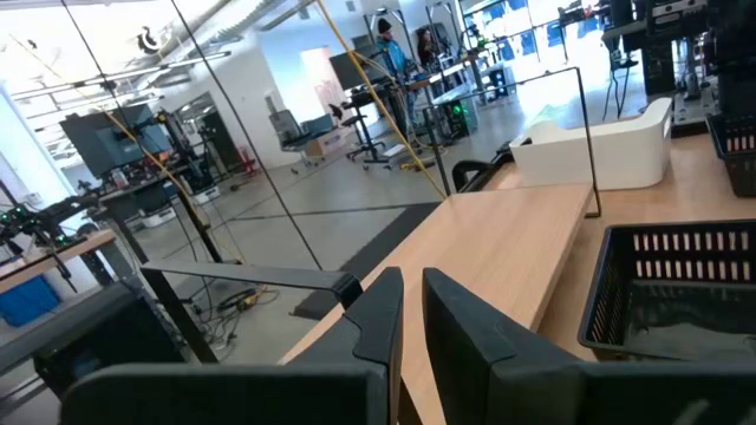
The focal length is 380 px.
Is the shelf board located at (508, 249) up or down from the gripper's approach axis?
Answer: down
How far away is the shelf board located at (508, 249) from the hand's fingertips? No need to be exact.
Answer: 31cm
